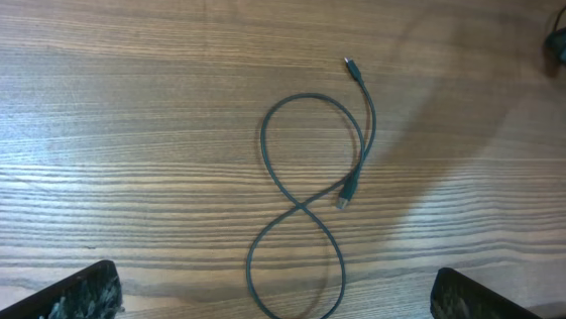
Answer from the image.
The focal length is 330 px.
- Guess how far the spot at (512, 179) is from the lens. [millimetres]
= 472
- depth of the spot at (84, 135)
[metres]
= 0.337
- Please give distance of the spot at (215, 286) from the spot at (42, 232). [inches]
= 7.0
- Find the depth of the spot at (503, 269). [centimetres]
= 44.4
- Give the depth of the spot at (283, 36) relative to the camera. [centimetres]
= 41.4
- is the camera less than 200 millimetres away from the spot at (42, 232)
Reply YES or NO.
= NO
